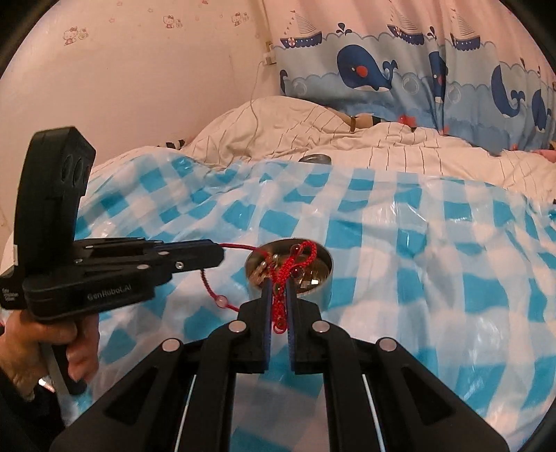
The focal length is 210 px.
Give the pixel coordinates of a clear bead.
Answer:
(221, 300)

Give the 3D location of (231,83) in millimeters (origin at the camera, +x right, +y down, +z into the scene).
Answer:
(-271, -860, 989)

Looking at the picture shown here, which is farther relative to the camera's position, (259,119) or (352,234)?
(259,119)

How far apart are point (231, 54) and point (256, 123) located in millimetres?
658

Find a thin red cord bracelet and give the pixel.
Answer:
(240,247)

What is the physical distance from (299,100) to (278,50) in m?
0.285

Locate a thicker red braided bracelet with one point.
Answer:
[306,254]

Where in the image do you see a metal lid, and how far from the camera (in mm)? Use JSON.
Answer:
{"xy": [315, 159], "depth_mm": 626}

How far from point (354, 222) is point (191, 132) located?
884mm

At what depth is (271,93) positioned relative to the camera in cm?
96.8

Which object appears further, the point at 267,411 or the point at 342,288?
the point at 342,288

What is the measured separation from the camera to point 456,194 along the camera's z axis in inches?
12.05

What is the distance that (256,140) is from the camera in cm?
77.2

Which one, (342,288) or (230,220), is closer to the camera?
(342,288)

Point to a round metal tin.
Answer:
[321,275]

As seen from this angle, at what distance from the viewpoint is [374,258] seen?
27.0 cm

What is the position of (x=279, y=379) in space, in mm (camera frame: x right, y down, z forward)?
(0, 122, 149)

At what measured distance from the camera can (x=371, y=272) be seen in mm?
251

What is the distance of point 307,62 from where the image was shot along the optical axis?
0.748 metres

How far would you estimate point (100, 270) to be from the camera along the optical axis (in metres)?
0.077

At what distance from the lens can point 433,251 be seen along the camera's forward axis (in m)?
0.224

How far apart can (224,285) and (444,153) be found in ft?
2.237
